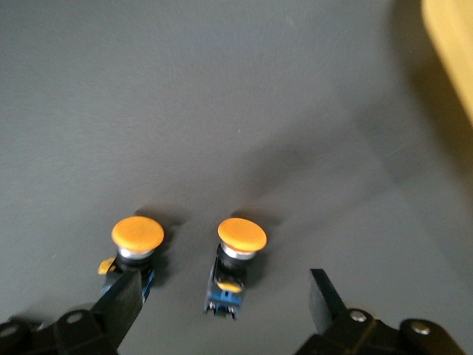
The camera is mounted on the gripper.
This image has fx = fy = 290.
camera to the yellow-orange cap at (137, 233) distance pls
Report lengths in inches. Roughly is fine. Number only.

9

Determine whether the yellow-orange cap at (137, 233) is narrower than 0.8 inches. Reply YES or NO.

NO.

